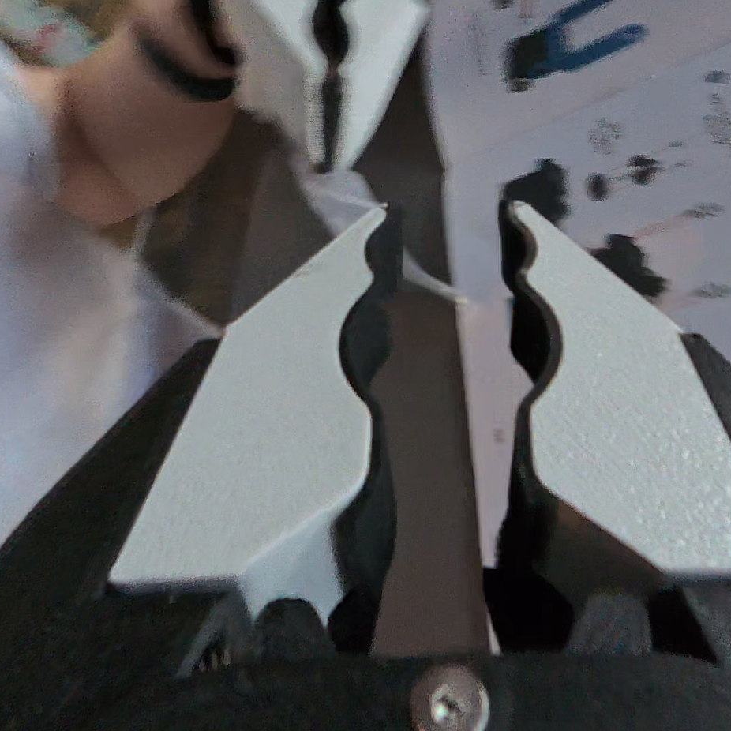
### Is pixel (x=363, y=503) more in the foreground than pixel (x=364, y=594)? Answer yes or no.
yes

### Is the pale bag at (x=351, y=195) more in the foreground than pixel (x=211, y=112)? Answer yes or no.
yes

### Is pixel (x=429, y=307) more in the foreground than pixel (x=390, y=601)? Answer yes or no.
no

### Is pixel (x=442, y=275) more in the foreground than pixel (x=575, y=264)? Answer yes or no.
no

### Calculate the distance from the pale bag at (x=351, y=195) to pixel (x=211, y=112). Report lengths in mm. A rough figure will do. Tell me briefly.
Around 207 millimetres.

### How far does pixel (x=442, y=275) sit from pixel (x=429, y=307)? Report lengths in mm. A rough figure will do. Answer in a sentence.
The distance is about 12 millimetres.

